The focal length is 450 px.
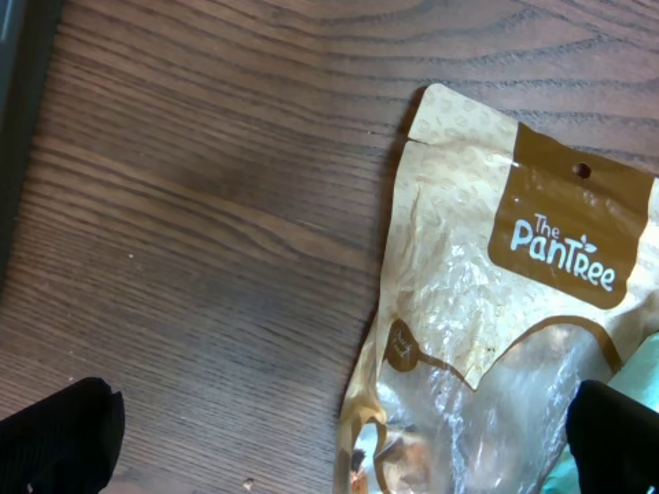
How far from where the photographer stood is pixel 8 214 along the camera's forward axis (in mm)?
213

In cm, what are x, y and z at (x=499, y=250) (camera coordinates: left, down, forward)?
(-6.8, 0.1, 17.8)

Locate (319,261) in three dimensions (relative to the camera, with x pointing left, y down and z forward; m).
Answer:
(0.005, 0.007, 0.217)

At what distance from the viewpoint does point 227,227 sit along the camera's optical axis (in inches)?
8.49

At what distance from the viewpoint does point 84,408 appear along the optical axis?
83mm

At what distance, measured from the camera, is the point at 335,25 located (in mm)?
194

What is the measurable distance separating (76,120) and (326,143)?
118mm

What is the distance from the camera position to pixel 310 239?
8.46 inches

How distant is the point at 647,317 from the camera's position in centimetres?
19.7

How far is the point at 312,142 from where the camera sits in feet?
0.673

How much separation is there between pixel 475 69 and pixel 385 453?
18.2 cm

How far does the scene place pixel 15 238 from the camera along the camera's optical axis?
0.222m

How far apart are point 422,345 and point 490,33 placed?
0.136 m

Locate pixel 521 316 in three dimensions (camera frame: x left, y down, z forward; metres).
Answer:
(-0.079, 0.029, 0.183)

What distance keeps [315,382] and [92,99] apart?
17.4 centimetres

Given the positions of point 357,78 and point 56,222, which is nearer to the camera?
point 357,78

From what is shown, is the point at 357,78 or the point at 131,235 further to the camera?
the point at 131,235

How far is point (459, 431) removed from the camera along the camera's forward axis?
18.8 centimetres

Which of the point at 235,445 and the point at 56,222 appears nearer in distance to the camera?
the point at 56,222

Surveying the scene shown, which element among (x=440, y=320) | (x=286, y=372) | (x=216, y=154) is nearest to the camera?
(x=440, y=320)

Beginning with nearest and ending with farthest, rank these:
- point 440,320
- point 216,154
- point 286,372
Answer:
point 440,320 → point 216,154 → point 286,372

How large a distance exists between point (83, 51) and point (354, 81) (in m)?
0.124
